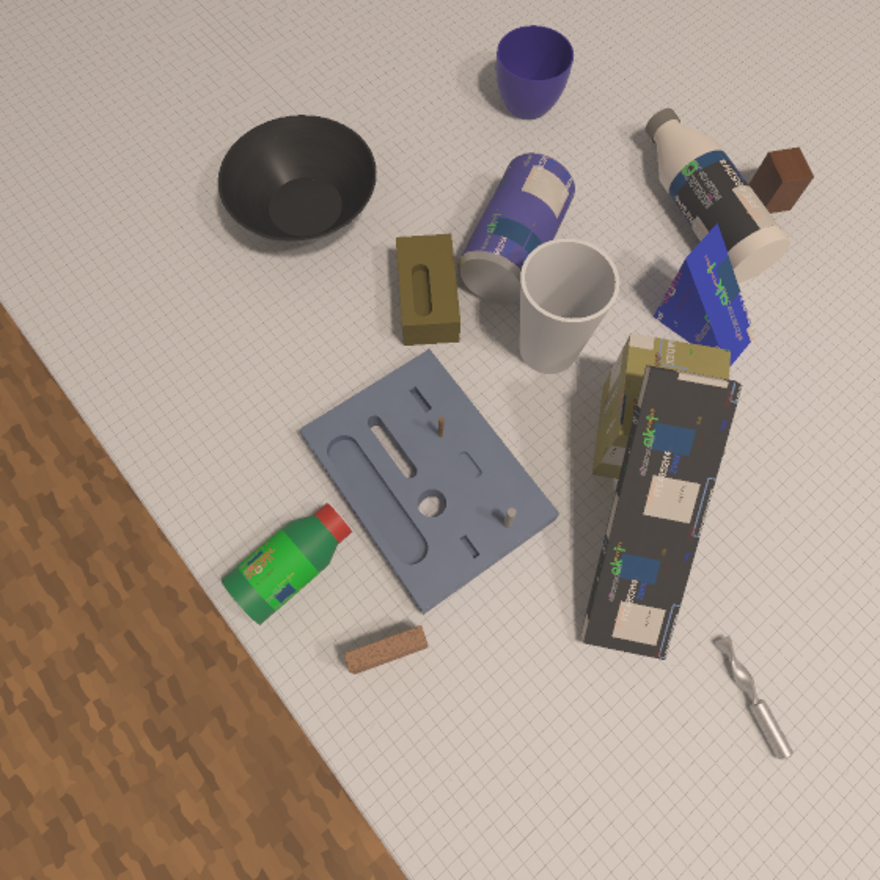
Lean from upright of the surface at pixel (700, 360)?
~90°

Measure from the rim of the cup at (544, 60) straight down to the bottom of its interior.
~6 cm

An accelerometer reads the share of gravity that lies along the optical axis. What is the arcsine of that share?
~69°

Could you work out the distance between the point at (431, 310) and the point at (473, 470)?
~15 cm

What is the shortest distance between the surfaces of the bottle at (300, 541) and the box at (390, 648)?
~6 cm

